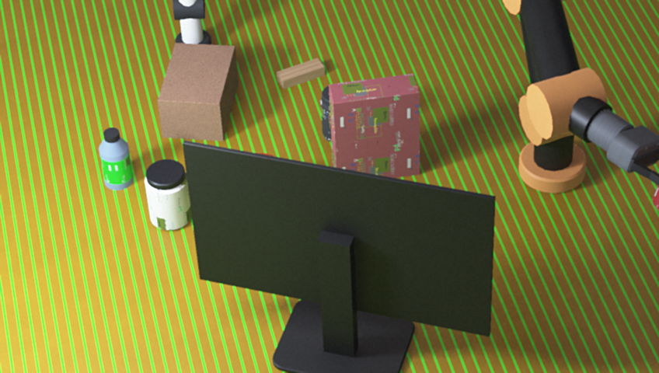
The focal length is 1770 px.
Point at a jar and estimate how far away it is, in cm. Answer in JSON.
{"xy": [168, 194], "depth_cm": 323.1}
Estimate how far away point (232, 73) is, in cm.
353.1
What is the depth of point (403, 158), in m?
3.349
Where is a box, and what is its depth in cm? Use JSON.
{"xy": [198, 92], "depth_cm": 343.8}
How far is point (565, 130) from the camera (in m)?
2.966
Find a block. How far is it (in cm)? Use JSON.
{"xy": [301, 73], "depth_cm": 358.5}
